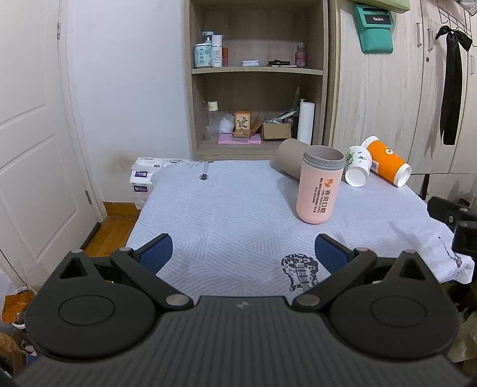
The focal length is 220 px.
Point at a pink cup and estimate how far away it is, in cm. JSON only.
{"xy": [323, 163], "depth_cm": 28.1}
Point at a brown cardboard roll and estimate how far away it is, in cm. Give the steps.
Position in the image: (289, 157)
Edge pixels: (285, 172), (296, 139)
Apparent span = √((296 - 285)² + (172 - 139)²) = 35 px
Physical span ≈ 7.4 cm
Distance from the camera = focal length · physical span / apparent span = 220 · 7.4 / 35 = 46.5 cm
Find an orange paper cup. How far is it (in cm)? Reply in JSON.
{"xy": [388, 164], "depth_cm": 44.5}
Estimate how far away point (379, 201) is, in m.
0.394
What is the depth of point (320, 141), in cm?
81.1
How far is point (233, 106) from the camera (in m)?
1.010
